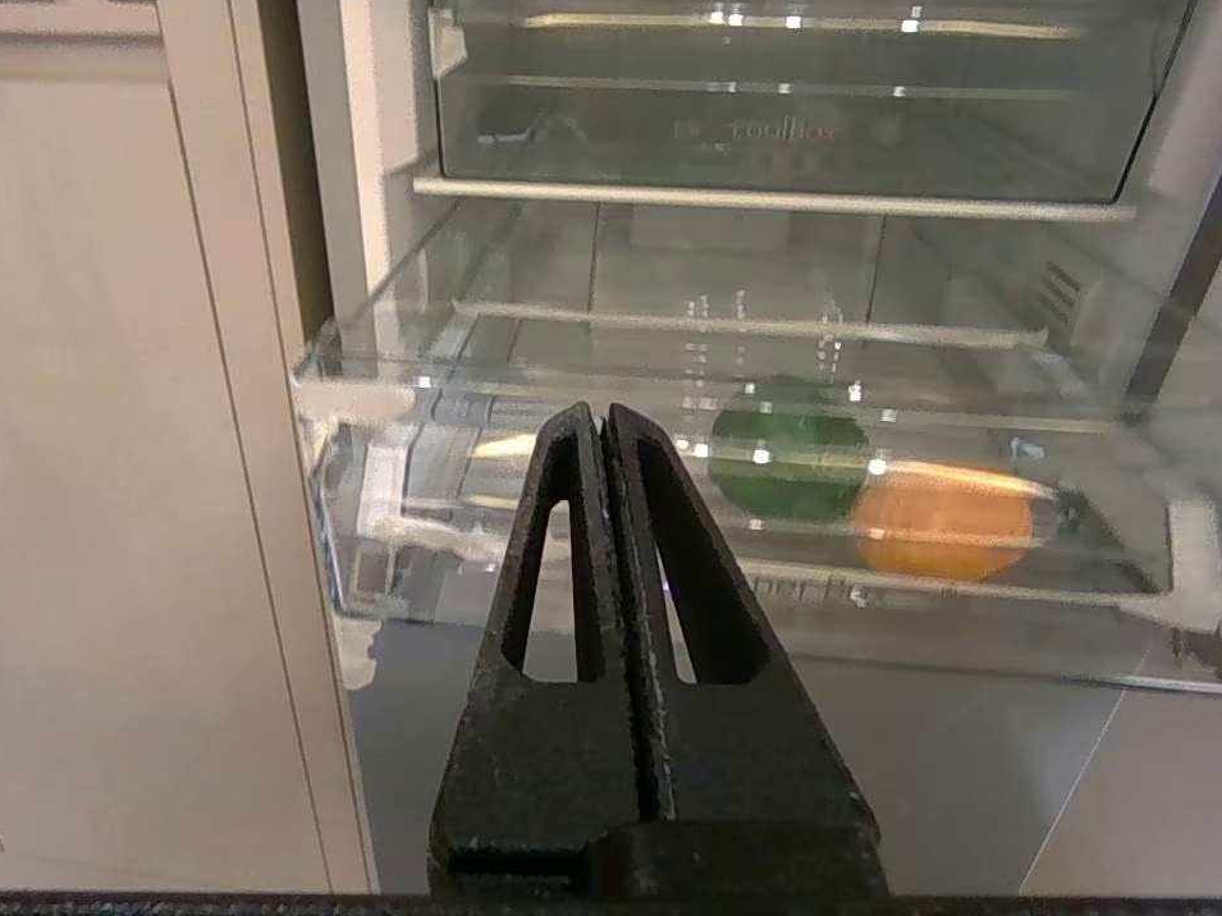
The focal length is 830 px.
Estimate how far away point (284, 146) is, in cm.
57.4
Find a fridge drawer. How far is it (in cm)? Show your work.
Pixel: (968, 99)
Edge pixels: (436, 98), (1156, 98)
Span in the image = 1156 − 436 = 720 px
Physical span ≈ 43.3 cm
Distance = focal length × physical span / span in the image = 830 × 43.3 / 720 = 49.9 cm
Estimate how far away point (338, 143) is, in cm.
53.8
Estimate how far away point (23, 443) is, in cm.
72.7
